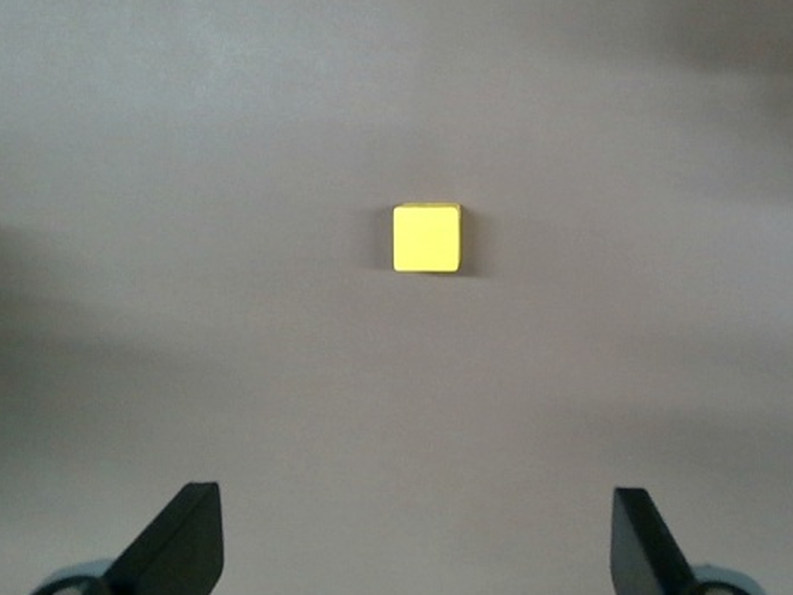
Q: Depth of the yellow block from the viewer?
(A) 119mm (B) 511mm (C) 314mm (D) 193mm
A: B
Q: The yellow block: does the gripper go up or down in its camera picture to point straight at it?
(A) down (B) up
A: B
